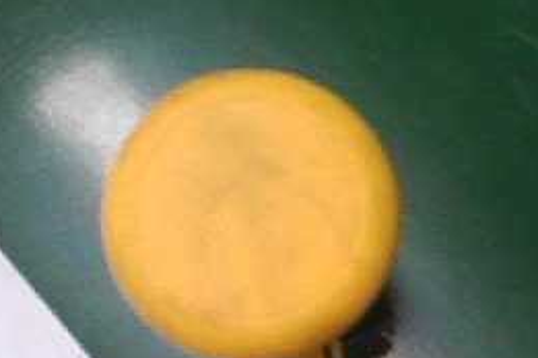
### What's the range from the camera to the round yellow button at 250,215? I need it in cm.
About 9.1 cm from the camera.

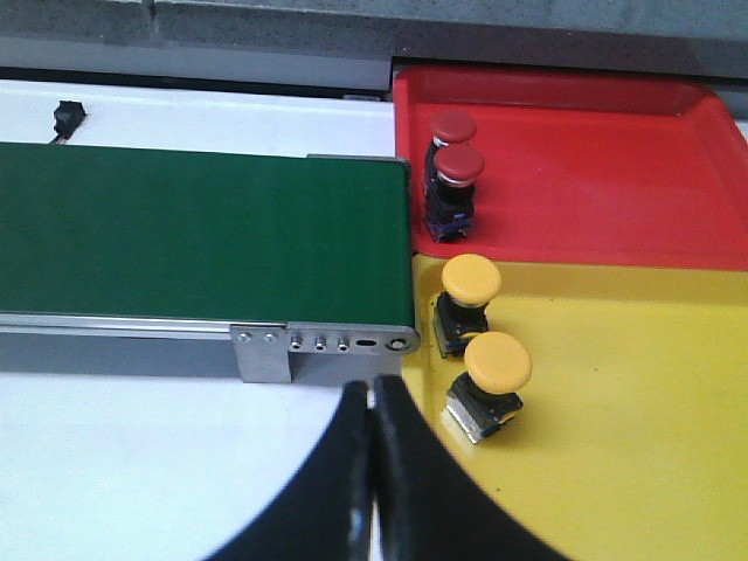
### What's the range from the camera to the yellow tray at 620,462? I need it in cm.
About 36.4 cm from the camera.

